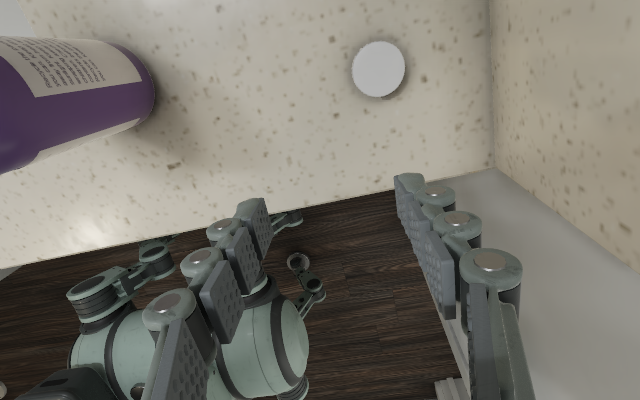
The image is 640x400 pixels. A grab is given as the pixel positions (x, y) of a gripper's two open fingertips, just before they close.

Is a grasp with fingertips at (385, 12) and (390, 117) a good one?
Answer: Yes

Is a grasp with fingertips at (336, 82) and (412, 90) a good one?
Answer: Yes

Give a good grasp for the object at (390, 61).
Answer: [[359, 106], [397, 28]]

